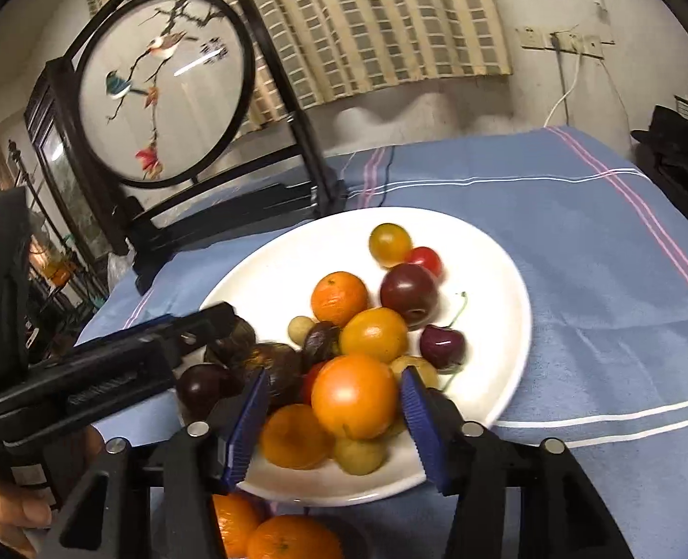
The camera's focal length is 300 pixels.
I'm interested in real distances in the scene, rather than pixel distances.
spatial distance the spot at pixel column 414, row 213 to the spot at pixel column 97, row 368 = 25.1 cm
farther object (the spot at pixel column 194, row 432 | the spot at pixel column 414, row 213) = the spot at pixel column 414, row 213
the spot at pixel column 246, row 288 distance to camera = 27.2 cm
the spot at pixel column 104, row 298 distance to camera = 162.5 cm
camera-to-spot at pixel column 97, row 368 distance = 7.0 cm
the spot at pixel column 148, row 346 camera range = 8.6 cm
